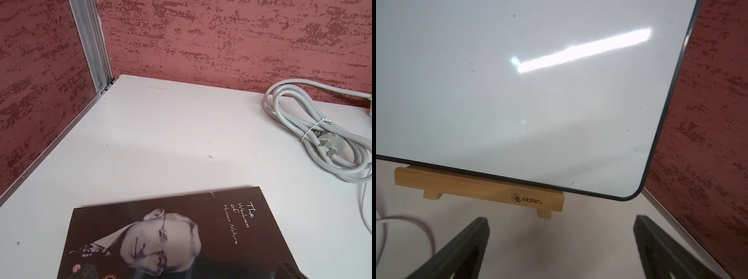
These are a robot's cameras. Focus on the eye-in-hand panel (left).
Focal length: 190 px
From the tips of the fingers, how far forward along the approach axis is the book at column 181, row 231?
7.8 centimetres.
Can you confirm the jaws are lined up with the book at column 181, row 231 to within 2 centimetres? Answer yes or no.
No.
